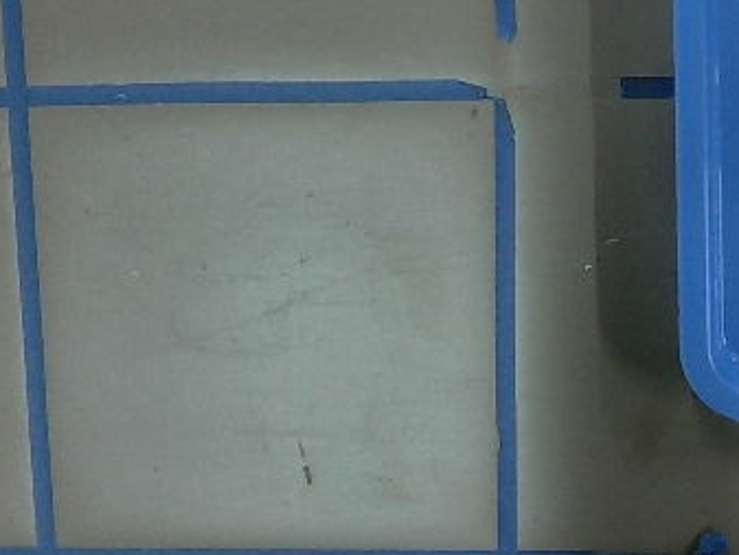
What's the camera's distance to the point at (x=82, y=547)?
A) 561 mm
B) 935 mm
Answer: A
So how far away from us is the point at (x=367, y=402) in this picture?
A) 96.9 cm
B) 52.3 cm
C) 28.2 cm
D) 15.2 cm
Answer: B
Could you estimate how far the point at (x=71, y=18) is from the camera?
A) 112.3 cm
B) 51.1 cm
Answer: B
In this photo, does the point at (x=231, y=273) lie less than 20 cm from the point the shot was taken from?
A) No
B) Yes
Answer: A
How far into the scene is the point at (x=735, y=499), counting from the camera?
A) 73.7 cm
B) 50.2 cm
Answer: B
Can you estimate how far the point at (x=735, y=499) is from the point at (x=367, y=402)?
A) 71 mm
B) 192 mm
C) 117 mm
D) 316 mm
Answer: B
